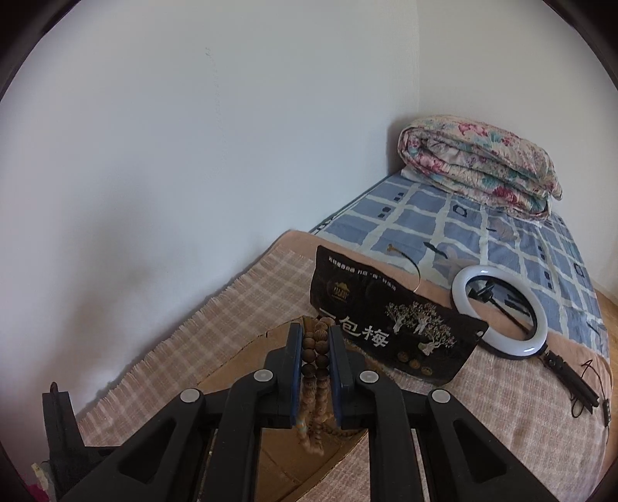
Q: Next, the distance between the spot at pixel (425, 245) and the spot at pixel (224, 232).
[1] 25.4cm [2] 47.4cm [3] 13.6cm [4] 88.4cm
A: 2
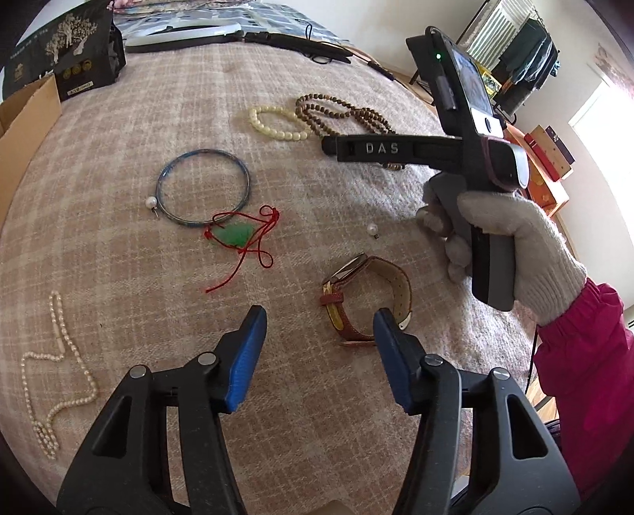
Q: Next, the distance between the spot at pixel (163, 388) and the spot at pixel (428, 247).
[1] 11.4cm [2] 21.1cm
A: 2
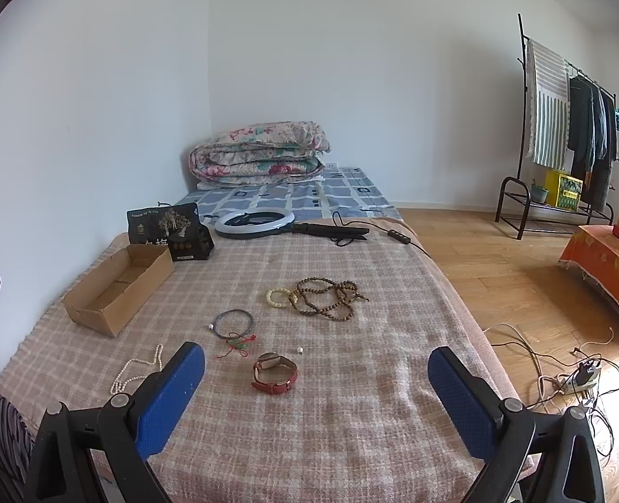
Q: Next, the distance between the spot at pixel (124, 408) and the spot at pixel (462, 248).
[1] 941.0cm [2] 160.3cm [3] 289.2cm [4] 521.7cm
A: 2
